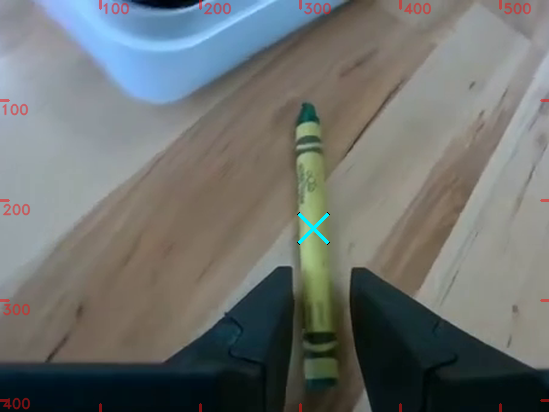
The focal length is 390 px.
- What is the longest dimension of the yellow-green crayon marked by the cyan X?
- Around 8.3cm, longest side.
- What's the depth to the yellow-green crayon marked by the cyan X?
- Around 10.9cm.
